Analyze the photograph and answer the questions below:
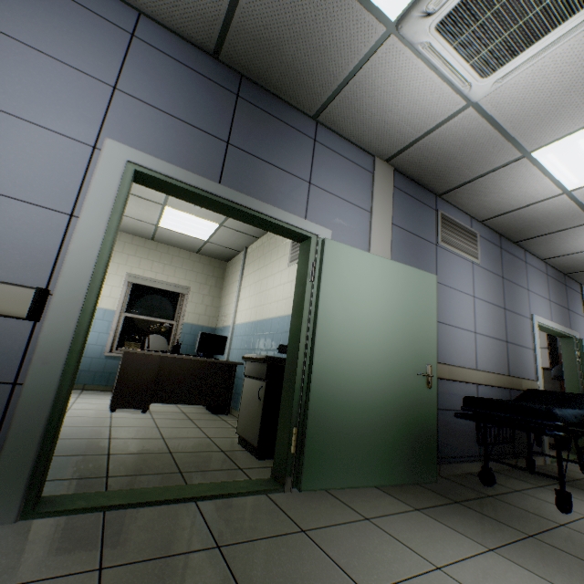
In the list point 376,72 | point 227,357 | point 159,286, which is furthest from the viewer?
point 159,286

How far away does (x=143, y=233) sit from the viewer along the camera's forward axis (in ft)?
20.6

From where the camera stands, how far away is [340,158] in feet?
9.99

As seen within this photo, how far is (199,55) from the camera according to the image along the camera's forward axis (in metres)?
2.38

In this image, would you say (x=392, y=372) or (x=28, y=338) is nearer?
(x=28, y=338)

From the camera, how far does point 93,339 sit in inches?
230

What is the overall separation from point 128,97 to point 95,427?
10.7 ft

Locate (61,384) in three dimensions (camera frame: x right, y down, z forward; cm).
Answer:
(-127, 51, 162)

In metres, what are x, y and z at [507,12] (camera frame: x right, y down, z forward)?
(1.38, -1.78, 1.86)

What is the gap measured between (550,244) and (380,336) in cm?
404

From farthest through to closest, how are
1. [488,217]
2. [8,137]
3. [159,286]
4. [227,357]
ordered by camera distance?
[159,286], [227,357], [488,217], [8,137]

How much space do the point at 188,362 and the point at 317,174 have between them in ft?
11.4

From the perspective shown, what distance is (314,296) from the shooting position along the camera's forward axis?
2543 millimetres

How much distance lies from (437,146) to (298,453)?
3220 mm

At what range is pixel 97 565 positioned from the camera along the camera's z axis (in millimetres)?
1222

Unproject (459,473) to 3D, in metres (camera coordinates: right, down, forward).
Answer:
(1.83, 1.98, 3.20)

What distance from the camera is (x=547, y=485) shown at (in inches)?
123

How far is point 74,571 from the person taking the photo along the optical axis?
1173mm

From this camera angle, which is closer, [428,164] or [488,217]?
[428,164]

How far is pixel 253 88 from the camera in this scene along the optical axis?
2.61 meters

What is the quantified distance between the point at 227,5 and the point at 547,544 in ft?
13.8

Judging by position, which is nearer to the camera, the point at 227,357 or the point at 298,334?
the point at 298,334

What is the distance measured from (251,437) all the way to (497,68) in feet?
12.4
